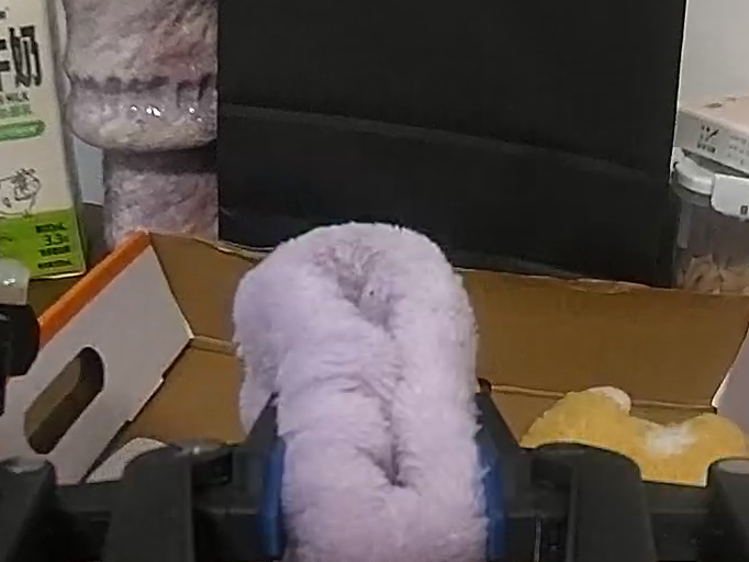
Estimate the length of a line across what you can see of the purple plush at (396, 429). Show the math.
Actual span: about 2.8 cm
Edge pixels: (280, 435), (475, 425)
Span in pixels = sqrt((475 - 280)^2 + (435 - 425)^2) = 195 px
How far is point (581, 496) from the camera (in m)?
0.085
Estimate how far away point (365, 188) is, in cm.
44.2
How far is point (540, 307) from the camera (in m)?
0.393
